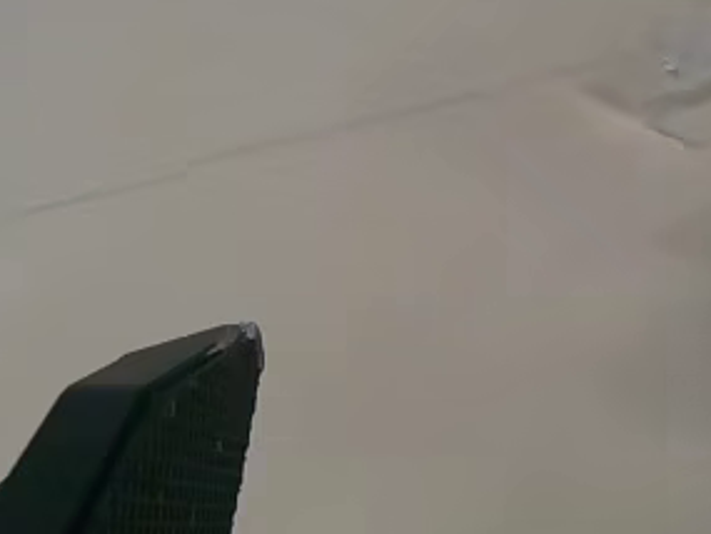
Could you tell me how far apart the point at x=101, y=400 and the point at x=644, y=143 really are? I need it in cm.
approx. 38.2 cm
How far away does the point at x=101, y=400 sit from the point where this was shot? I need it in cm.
approx. 8.0 cm
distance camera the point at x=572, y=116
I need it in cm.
approx. 44.2 cm
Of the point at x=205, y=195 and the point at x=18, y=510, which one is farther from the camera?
the point at x=205, y=195
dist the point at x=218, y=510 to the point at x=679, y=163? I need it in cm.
approx. 36.1 cm
